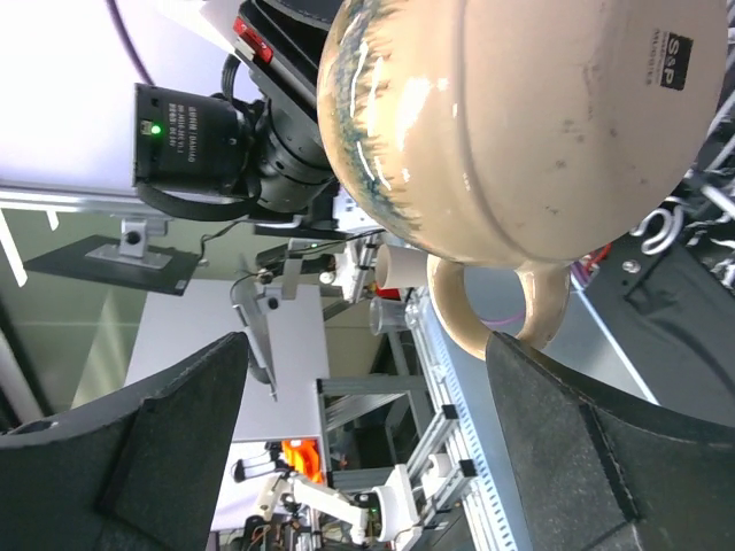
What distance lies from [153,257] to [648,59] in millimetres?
819

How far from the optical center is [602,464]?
0.242 ft

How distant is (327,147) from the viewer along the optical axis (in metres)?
0.127

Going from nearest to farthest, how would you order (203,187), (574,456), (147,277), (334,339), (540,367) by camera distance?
1. (574,456)
2. (540,367)
3. (203,187)
4. (147,277)
5. (334,339)

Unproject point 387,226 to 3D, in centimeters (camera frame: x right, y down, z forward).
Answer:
(0.5, -1.6, 13.1)

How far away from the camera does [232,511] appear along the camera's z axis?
278.6 centimetres

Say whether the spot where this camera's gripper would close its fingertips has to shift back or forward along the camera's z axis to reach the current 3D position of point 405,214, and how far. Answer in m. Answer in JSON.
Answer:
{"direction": "back", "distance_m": 0.035}

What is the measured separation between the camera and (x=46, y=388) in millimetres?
4059

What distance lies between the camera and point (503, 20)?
8.3 centimetres

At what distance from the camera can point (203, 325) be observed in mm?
2514

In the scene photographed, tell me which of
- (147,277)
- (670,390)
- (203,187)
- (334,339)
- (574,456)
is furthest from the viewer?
(334,339)

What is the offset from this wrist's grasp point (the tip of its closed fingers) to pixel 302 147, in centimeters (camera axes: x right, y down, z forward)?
(-3.5, -9.0, 9.0)

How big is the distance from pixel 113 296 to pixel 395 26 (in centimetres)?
387.9

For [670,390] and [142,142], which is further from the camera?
[670,390]

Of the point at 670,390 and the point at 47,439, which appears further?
the point at 670,390

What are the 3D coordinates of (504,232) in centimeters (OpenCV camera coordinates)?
(3.0, -1.1, 10.3)

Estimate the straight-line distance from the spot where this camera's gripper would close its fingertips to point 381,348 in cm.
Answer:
388.9

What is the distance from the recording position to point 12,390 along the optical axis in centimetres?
375.4

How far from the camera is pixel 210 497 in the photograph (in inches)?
4.40

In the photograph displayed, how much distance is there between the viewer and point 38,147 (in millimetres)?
663

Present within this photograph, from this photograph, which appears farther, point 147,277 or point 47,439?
point 147,277

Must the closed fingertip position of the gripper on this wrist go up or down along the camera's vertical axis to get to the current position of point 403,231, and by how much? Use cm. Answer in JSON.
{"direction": "up", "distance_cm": 3.3}

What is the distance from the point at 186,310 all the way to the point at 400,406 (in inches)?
57.74

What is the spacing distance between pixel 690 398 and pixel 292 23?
0.440 metres

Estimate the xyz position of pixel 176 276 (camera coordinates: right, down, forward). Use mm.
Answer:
(-322, -7, 738)

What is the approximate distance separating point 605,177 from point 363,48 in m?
0.061

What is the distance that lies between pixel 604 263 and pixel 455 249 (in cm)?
45.2
